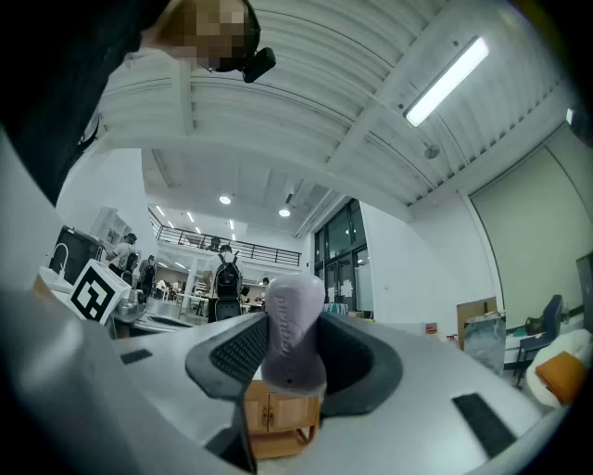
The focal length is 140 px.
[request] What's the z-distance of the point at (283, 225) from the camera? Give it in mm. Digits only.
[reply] 7227
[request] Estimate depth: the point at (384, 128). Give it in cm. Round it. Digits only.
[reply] 116
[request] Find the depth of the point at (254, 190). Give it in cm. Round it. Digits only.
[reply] 561
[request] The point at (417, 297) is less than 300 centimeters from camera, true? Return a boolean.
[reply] true
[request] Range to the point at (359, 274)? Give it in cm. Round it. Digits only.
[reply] 377
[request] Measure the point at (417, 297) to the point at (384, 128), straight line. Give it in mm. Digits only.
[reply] 2564
